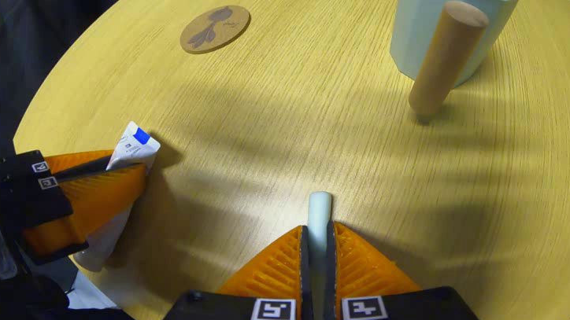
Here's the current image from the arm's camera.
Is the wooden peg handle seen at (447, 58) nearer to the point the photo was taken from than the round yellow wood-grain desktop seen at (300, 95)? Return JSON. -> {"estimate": true}
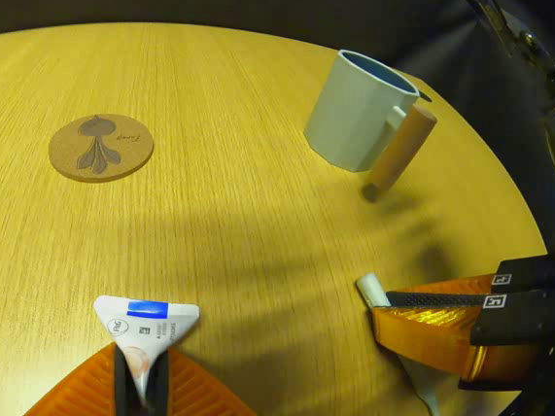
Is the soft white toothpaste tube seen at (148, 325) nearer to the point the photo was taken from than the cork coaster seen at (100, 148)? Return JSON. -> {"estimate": true}
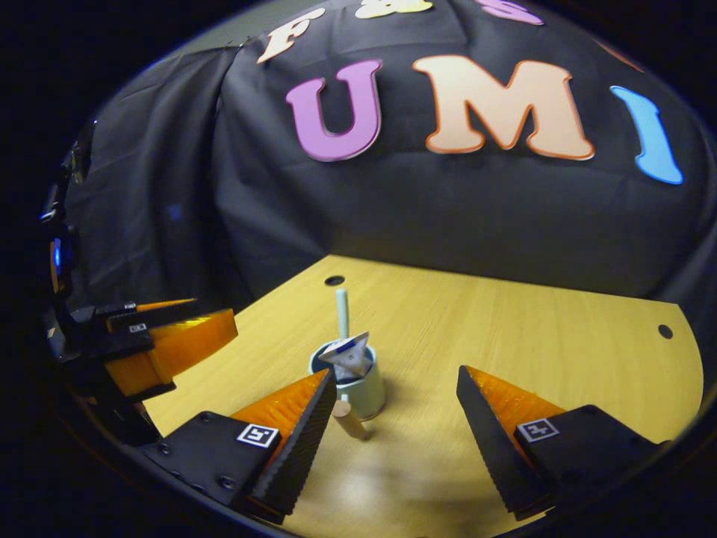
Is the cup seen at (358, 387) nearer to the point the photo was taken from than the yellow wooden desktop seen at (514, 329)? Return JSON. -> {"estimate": true}
